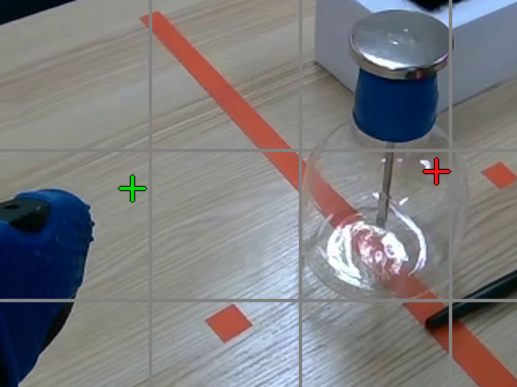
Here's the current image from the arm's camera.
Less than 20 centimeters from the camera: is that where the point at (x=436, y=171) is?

No

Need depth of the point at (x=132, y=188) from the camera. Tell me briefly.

In camera coordinates, the point at (x=132, y=188) has a depth of 44.3 centimeters.

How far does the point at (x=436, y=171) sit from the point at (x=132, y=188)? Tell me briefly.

From the point at (x=132, y=188) to the point at (x=436, y=171) it is 21.6 centimeters.

